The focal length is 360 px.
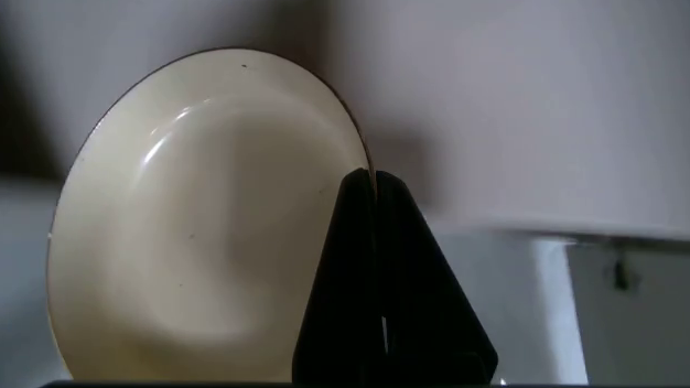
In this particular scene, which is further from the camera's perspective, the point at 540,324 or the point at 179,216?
the point at 540,324

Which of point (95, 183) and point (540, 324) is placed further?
point (540, 324)

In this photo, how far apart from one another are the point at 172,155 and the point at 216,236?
48mm

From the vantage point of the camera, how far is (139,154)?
0.602 ft

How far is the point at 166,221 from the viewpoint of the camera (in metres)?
0.178

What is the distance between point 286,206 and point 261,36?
0.365 feet

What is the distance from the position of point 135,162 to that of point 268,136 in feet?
0.236

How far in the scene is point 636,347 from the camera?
1.021 feet

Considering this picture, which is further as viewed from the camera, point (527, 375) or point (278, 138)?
point (527, 375)

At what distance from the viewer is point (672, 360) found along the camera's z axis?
27.1cm

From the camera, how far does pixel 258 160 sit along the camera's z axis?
6.87 inches

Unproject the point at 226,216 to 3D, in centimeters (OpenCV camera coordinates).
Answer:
(-5.8, 1.1, 17.6)

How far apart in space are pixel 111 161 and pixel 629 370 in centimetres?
43.7

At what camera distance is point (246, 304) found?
0.168m

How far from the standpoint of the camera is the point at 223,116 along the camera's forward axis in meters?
0.179

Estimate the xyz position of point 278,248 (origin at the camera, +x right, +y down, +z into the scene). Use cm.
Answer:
(-3.1, 2.6, 17.0)

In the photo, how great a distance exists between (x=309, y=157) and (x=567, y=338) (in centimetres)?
51.1

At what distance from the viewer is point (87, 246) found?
0.559 feet

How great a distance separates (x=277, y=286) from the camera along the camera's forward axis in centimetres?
16.8

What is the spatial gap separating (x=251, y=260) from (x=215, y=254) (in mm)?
18

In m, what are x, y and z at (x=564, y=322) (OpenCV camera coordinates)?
(0.305, 0.178, 0.496)
